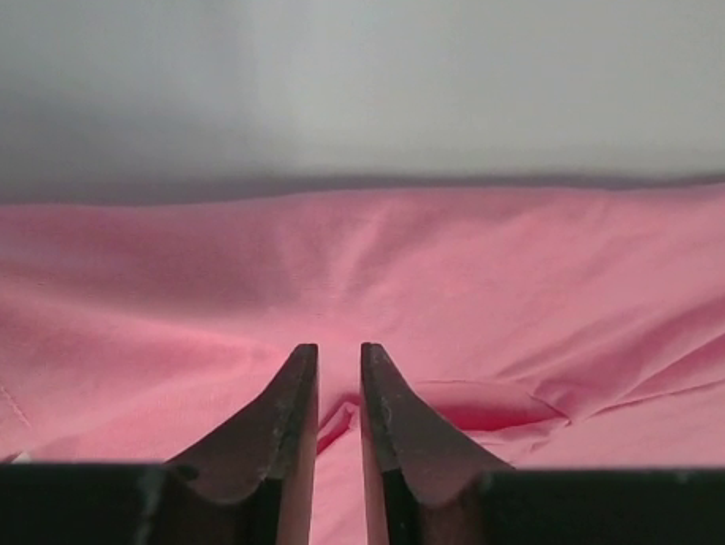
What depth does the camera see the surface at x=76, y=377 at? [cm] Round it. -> 15 centimeters
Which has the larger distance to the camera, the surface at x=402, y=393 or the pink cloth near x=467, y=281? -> the pink cloth near x=467, y=281
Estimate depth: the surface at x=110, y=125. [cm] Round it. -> 15 centimeters
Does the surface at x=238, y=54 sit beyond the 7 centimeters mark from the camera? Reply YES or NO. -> YES
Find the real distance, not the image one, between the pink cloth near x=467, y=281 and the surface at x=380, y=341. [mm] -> 36 millimeters
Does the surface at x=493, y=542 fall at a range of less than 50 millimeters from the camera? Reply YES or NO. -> YES
